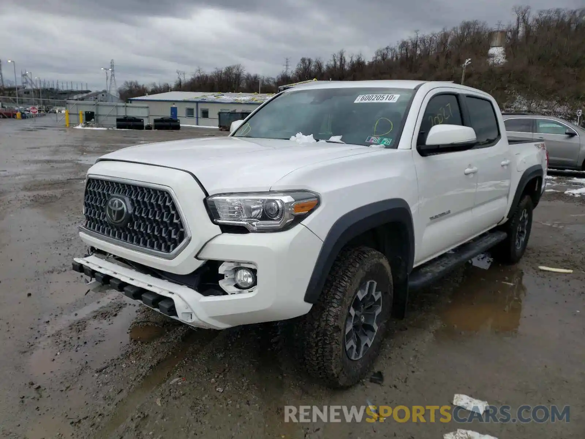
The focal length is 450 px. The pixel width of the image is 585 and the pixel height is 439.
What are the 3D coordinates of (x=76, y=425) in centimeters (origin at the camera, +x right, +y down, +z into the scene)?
(-119, 114, 247)

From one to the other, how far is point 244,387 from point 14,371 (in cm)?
154

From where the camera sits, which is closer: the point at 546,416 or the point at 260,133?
the point at 546,416

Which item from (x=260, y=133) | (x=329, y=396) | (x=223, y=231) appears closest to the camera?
(x=223, y=231)

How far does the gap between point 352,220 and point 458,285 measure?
2.78 metres

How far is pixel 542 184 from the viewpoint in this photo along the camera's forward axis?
18.4ft

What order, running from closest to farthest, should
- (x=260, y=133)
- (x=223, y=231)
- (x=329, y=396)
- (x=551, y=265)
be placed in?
1. (x=223, y=231)
2. (x=329, y=396)
3. (x=260, y=133)
4. (x=551, y=265)

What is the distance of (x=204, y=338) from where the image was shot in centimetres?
340

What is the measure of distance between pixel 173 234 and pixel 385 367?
5.74ft

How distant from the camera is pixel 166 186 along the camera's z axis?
94.0 inches

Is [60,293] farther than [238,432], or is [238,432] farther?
[60,293]

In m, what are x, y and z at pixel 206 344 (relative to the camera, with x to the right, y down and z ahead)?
(-0.64, 0.93, 3.31)

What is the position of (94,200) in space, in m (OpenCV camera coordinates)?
(-1.32, -0.13, 2.97)

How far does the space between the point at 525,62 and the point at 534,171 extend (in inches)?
2853

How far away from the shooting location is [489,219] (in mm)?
4430

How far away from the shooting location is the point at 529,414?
2.68 metres

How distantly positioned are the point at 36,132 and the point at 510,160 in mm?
29280

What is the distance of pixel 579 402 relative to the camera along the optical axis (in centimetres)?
279

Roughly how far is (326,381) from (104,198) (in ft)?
5.89

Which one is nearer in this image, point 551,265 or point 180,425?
point 180,425

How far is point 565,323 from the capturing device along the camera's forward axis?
3.91 metres

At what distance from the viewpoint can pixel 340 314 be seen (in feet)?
8.38

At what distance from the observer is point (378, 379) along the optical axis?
296 centimetres
